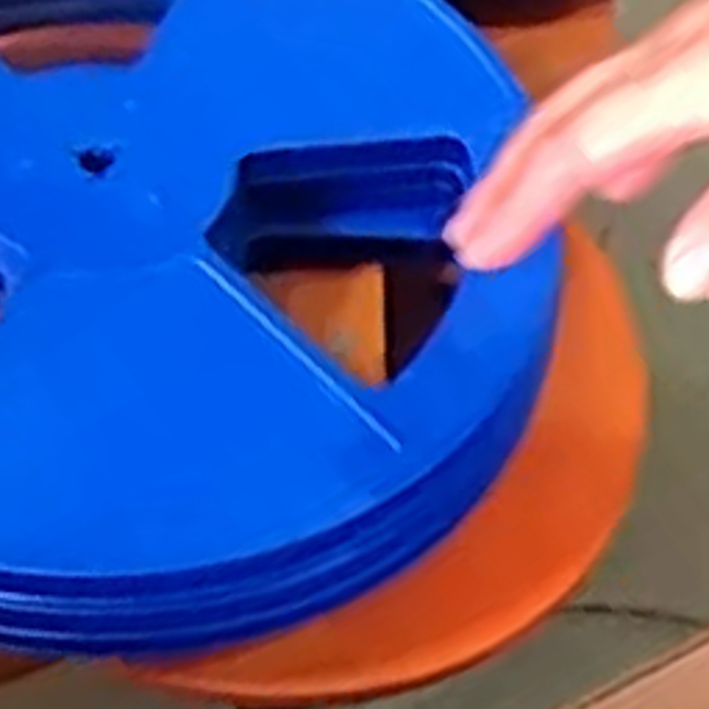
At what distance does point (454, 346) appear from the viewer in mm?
549

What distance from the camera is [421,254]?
0.648 meters

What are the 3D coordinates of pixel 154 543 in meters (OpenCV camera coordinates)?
(-0.060, 0.056, 0.504)

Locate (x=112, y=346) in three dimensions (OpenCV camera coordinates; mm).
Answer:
(-79, -3, 543)

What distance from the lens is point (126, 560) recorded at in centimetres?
49.9

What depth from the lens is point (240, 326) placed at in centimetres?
55.4

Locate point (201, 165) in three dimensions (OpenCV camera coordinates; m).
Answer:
(-0.054, -0.067, 0.586)

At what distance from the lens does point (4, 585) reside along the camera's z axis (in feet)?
1.620

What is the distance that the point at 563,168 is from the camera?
0.452 meters

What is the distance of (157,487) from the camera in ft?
1.693

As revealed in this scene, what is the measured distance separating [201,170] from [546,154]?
16.5cm

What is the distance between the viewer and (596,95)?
45.4 cm

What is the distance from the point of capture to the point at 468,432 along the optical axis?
1.760ft

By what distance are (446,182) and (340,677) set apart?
0.196 meters

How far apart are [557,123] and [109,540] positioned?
180 millimetres

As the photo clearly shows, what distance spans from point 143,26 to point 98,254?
0.188 meters

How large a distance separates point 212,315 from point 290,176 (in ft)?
0.265

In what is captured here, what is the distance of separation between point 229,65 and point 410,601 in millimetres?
211
